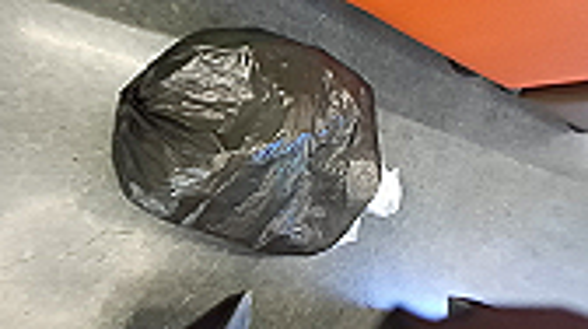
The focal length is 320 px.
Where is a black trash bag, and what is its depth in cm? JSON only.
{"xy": [246, 155], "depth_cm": 33.9}
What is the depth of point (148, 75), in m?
0.346
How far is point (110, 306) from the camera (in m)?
0.474
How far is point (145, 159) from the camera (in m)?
0.341
